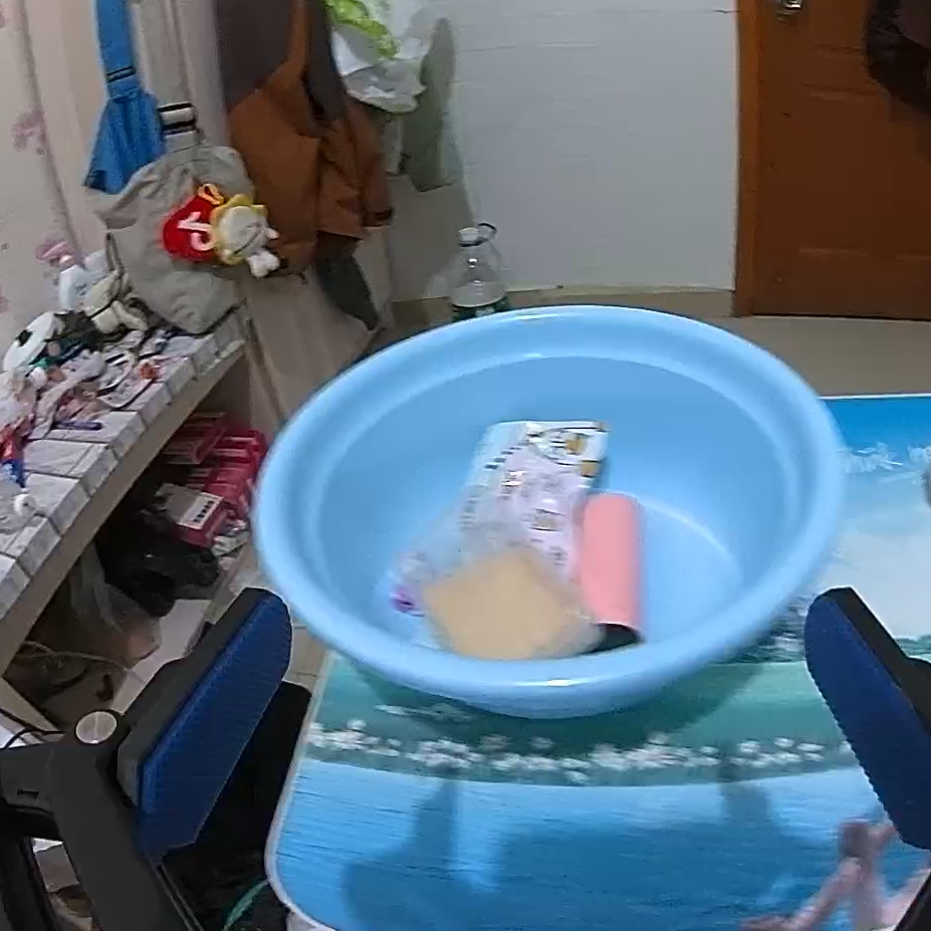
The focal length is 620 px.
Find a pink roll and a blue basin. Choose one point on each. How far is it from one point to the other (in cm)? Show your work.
Pink roll: at (614, 553), depth ≈ 29.5 cm
Blue basin: at (448, 438), depth ≈ 36.8 cm
Difference in the image plane ≈ 10.6 cm
Depth difference = 36.8 - 29.5 = 7.3 cm
Distance = √(difference in the image plane² + depth difference²) = √(10.6² + 7.3²) = 12.9 cm
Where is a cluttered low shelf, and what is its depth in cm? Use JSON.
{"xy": [76, 428], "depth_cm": 74.4}
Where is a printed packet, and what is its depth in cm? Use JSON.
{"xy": [538, 483], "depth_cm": 33.0}
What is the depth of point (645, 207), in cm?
160.4
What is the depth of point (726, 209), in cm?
157.7
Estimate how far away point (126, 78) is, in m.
0.744
